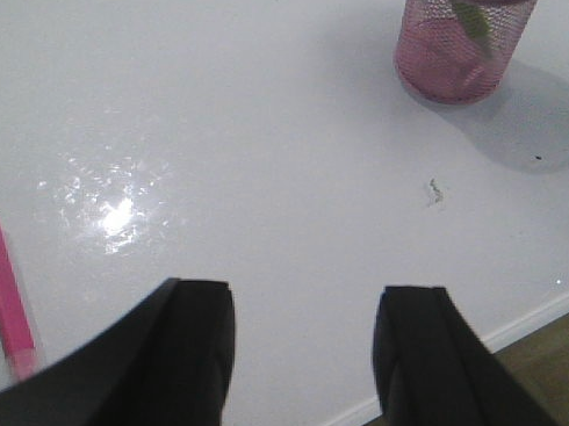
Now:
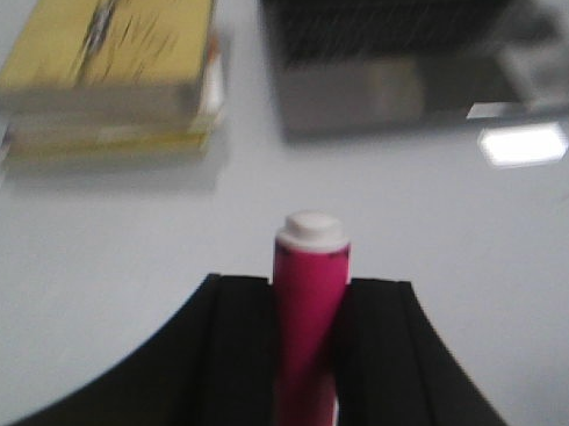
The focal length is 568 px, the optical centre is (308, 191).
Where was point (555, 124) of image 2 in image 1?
out of view
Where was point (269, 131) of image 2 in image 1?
out of view
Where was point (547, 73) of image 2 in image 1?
out of view
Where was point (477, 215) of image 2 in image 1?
out of view
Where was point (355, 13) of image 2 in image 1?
out of view
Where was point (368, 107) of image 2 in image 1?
out of view
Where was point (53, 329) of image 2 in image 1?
out of view
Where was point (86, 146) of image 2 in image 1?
out of view
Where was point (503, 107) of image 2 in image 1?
out of view
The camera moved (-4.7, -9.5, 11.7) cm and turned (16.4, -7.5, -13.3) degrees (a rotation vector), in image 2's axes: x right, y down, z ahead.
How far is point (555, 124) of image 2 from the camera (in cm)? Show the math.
Same point in image 1: out of view, so can't triangulate
Estimated depth ≈ 50.2 cm
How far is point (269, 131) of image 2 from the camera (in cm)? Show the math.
Same point in image 1: out of view, so can't triangulate
Estimated depth ≈ 48.1 cm
